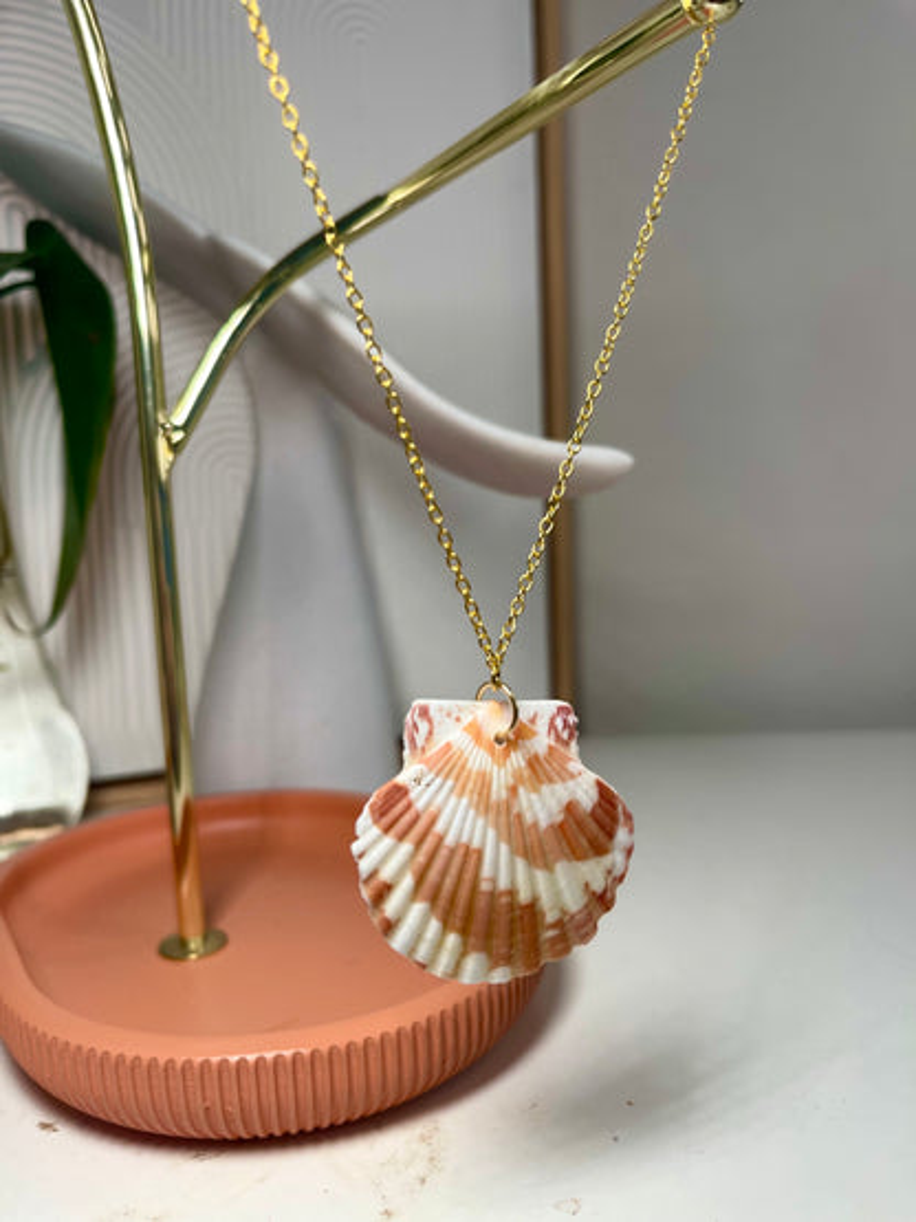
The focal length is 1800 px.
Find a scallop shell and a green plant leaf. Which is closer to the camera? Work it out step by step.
Scallop shell: at (492, 842), depth ≈ 26.8 cm
Green plant leaf: at (75, 379), depth ≈ 39.6 cm
Depths: 26.8 < 39.6
Closer: scallop shell
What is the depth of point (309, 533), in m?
0.408
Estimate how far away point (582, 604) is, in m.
0.478
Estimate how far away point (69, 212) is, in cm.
40.0
